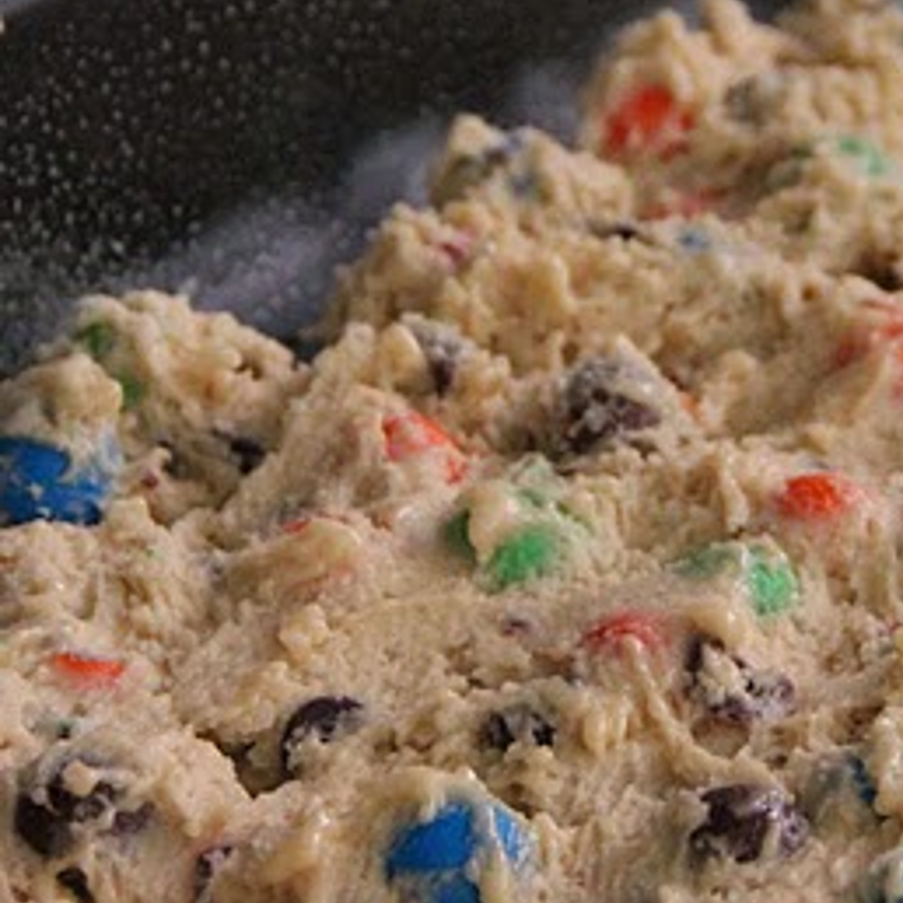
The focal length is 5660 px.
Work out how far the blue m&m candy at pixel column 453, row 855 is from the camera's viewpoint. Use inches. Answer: 20.5 inches
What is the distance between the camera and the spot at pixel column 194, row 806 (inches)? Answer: 20.8 inches
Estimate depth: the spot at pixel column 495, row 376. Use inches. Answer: 23.4 inches
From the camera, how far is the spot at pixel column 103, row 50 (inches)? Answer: 24.3 inches
